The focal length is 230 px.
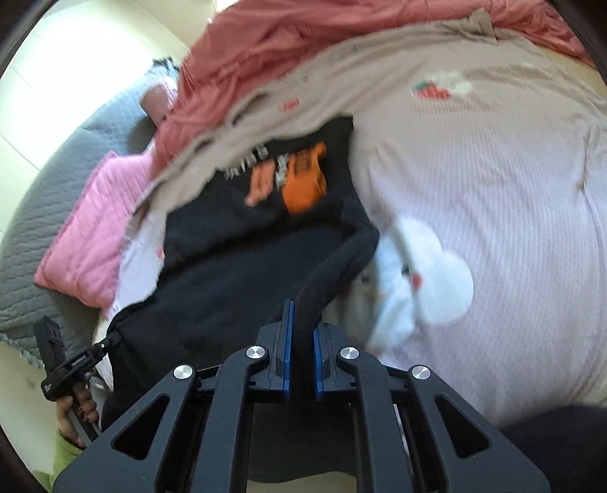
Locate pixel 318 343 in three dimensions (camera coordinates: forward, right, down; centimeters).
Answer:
(8.8, 0.7, 3.8)

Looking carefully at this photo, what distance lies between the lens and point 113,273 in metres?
0.574

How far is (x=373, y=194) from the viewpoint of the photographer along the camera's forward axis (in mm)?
213

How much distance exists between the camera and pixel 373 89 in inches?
11.76

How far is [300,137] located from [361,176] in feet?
0.482

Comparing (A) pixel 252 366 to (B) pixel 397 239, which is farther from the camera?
(B) pixel 397 239

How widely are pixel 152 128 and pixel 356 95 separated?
1259 millimetres

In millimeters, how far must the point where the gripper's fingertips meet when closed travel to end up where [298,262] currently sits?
92

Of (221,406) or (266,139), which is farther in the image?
(266,139)

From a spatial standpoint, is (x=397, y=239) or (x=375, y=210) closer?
(x=397, y=239)

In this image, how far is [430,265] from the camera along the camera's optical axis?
5.77 inches

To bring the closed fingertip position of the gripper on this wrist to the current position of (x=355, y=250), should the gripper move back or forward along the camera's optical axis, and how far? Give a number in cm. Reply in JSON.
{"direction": "forward", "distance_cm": 3.6}

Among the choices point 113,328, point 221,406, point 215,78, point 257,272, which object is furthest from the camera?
point 215,78

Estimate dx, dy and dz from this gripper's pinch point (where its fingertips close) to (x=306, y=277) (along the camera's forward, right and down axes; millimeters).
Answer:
(75, 3, -13)

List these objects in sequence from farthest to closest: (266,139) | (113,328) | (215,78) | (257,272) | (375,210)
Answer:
(215,78) > (266,139) > (113,328) > (257,272) > (375,210)

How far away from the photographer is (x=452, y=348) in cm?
11.6

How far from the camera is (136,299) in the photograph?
1.406 feet

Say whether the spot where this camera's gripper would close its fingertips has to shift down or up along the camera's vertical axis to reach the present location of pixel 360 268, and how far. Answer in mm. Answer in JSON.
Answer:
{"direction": "up", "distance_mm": 23}

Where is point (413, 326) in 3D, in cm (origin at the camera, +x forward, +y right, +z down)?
(13.8, 7.5, 5.2)

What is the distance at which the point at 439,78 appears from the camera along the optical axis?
0.742 feet

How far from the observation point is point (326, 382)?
0.068 meters

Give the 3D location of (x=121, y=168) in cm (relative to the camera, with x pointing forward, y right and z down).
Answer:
(70.4, -74.4, -33.5)

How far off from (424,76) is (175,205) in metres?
0.589

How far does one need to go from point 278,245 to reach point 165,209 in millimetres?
482

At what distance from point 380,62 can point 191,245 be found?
1.611ft

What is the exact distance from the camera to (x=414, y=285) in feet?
0.492

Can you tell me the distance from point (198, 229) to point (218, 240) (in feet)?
0.224
